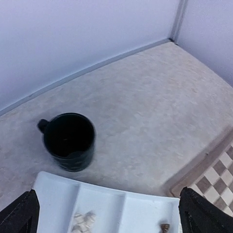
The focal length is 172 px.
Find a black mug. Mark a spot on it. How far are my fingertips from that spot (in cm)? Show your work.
Where the fingertips would meet: pixel (108, 201), depth ≈ 9.4 cm
Black mug: pixel (69, 141), depth ≈ 34.4 cm
Ahead = object depth − fingertip depth = 34.4 − 9.4 = 25.0 cm
Right of the fingertips ≈ -7.7 cm
Down from the fingertips ≈ -0.1 cm
Distance = √(ahead² + right² + down²) = √(25.0² + (-7.7)² + (-0.1)²) = 26.2 cm
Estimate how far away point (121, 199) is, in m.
0.29
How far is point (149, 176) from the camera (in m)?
0.33
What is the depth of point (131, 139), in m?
0.37
